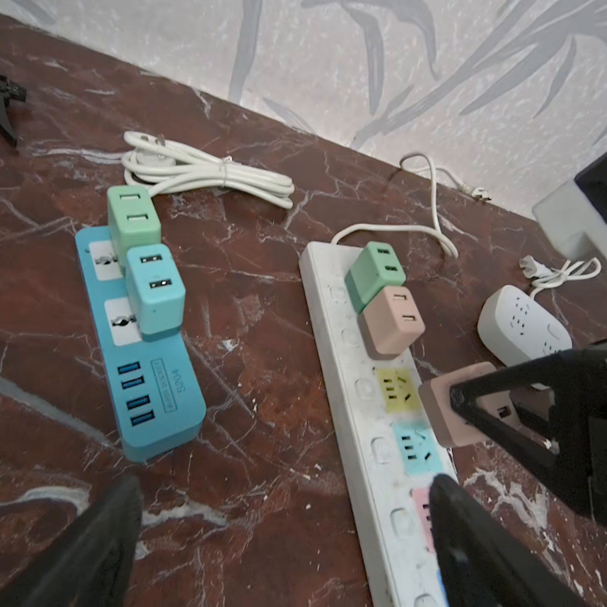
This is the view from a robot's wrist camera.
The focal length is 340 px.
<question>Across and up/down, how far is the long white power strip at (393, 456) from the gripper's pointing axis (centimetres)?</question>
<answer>7.8 cm to the right, 11.2 cm down</answer>
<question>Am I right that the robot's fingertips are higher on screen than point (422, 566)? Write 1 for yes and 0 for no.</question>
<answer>1</answer>
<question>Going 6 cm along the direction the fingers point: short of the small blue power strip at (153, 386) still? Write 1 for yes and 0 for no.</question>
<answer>1</answer>
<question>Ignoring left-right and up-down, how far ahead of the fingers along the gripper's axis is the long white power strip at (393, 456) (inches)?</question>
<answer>4.2 in</answer>
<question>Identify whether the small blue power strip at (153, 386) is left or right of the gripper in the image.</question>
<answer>left</answer>
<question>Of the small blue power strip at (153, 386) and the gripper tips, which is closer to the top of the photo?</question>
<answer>the small blue power strip at (153, 386)</answer>
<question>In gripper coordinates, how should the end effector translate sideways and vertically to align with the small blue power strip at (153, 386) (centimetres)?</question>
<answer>8.0 cm to the left, 5.1 cm down</answer>
